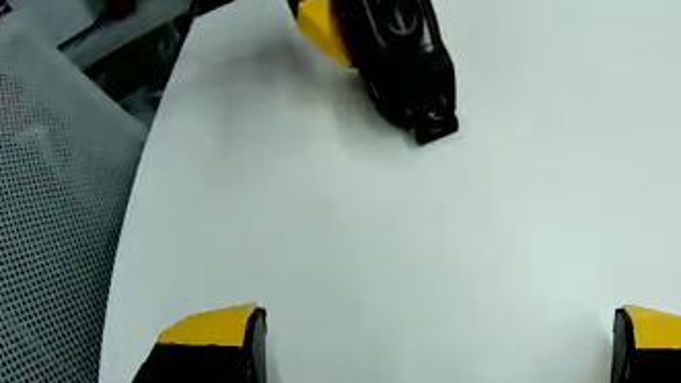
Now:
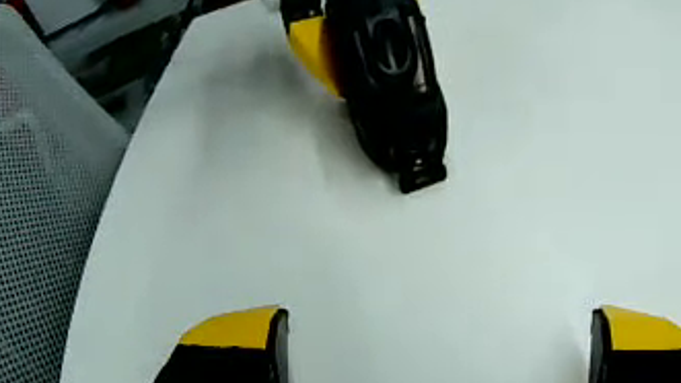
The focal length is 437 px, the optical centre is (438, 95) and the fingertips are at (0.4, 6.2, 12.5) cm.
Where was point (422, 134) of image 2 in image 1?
[433, 92]
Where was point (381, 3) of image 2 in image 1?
out of view
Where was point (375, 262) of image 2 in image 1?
[398, 210]
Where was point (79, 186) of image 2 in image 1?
[103, 184]
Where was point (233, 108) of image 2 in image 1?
[246, 94]
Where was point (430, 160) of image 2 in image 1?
[443, 113]
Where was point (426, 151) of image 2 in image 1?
[438, 105]
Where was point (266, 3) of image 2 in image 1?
out of view
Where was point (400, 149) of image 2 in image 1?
[413, 108]
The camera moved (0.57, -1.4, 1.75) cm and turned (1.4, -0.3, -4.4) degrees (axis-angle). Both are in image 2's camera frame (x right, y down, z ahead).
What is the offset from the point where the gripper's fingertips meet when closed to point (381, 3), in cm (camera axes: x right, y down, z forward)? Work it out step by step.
In image 1: out of view, so can't triangulate
Depth by eye ≈ 20.8 cm
Right of the camera = (x - centre x) * depth / focal length = (381 - 438) * 20.8 / 437 = -2.7 cm
Down from the camera = (y - centre y) * depth / focal length = (3 - 95) * 20.8 / 437 = -4.4 cm
From the fingertips = (right, down, depth) - fingertips = (-2.7, -4.4, 20.8) - (0.4, 6.2, 12.5) = (-3.1, -10.6, 8.3) cm
Between the fingers? no
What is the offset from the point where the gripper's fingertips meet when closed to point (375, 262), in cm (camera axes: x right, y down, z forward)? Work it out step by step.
In image 1: (398, 210)
Lens distortion: too large to triangulate
Depth by eye ≈ 17.5 cm
Right of the camera ≈ -2.7 cm
Down from the camera ≈ 7.1 cm
From the fingertips = (right, down, depth) - fingertips = (-2.7, 7.1, 17.5) - (0.4, 6.2, 12.5) = (-3.1, 0.9, 5.0) cm
Between the fingers? no
